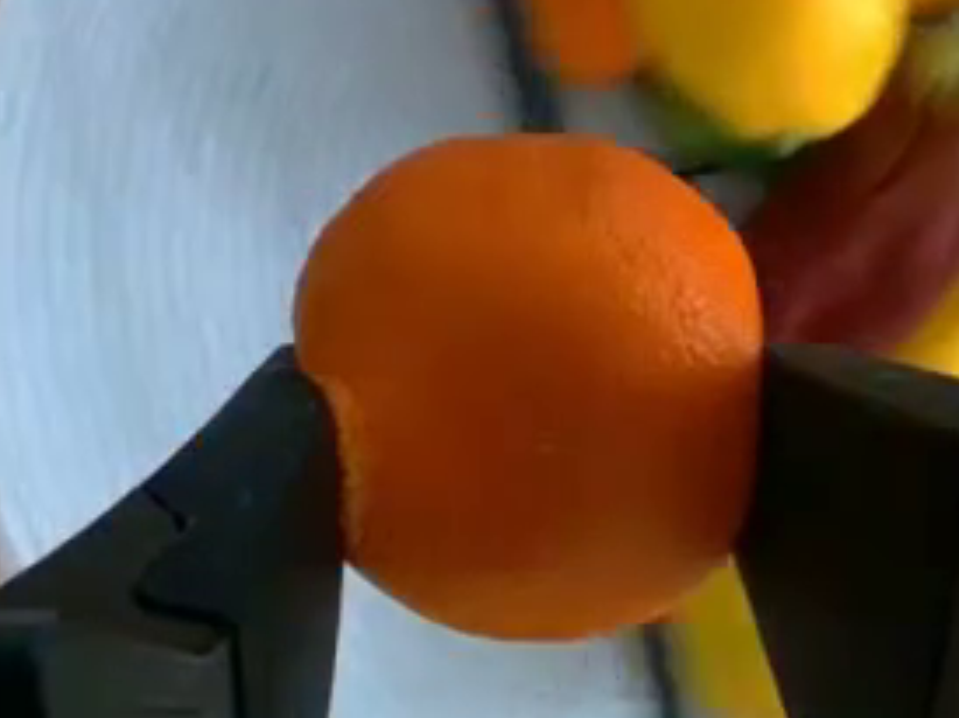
Depth of the round orange toy fruit from the viewer in m? Format: JSON

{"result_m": 0.094}

Is the breadth of the round orange toy fruit smaller than 0.07 m? Format: JSON

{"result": true}

